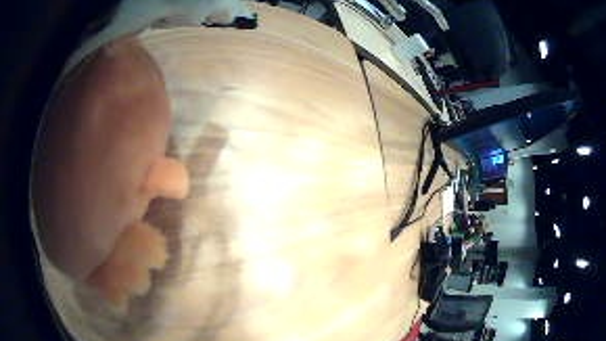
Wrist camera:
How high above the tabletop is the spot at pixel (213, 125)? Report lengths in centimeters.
~0.0 centimetres
